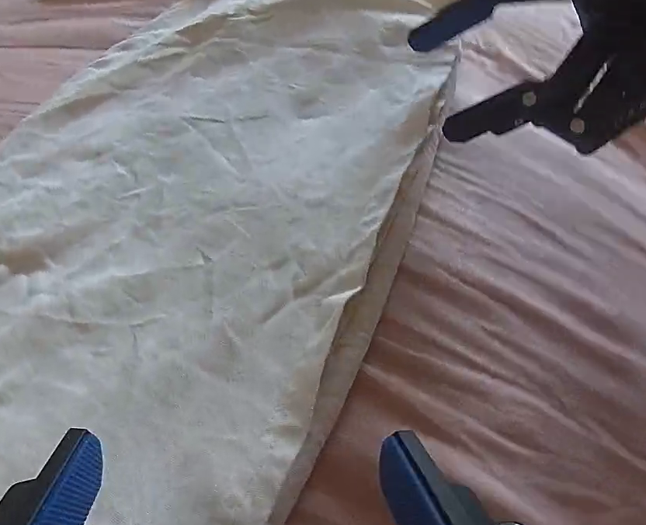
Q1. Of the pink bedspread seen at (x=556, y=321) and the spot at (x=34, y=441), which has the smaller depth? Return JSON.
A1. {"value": "spot at (x=34, y=441)"}

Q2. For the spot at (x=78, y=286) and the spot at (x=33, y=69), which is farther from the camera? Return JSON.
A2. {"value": "spot at (x=33, y=69)"}

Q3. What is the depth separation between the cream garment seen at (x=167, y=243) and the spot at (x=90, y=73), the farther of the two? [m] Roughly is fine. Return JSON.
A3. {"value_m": 0.07}

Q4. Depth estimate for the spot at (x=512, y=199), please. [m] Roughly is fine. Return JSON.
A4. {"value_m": 0.22}

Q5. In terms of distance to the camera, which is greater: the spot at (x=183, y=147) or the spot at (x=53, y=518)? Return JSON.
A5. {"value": "spot at (x=183, y=147)"}

